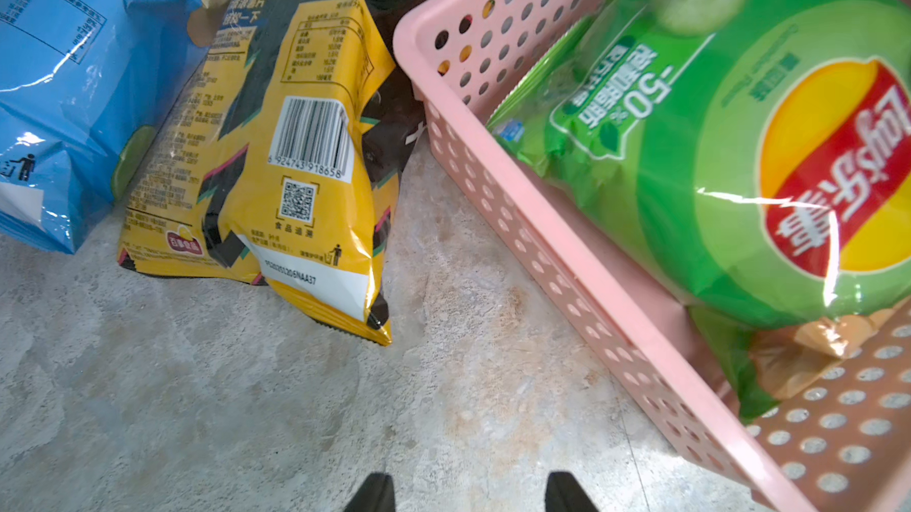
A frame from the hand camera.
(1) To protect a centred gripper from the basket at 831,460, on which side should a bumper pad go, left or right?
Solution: right
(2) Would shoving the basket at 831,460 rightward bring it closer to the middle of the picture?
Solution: no
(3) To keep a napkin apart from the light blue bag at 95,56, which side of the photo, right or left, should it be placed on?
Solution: right
